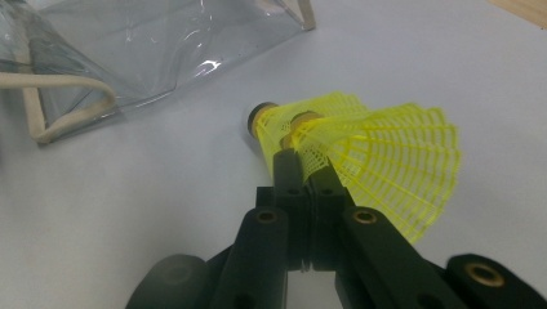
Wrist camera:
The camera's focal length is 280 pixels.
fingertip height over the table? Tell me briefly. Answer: To bring its tips level with the table, the hand must descend 64 mm.
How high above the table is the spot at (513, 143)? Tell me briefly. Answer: Measured up from the table, the spot at (513, 143) is at 0 mm.
